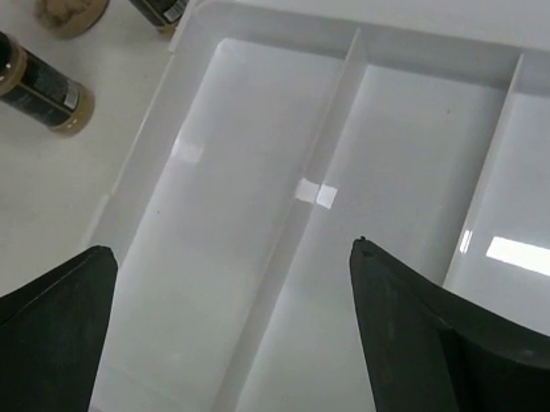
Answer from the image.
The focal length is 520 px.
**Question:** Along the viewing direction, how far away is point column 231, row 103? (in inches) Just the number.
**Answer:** 12.8

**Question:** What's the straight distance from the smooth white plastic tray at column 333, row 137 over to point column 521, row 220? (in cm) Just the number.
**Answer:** 10.2

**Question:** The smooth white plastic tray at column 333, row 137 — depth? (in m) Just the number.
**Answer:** 0.288

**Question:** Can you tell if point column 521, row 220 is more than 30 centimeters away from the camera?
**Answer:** No

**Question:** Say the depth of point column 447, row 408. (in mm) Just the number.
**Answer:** 81

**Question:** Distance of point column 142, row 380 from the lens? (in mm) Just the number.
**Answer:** 297

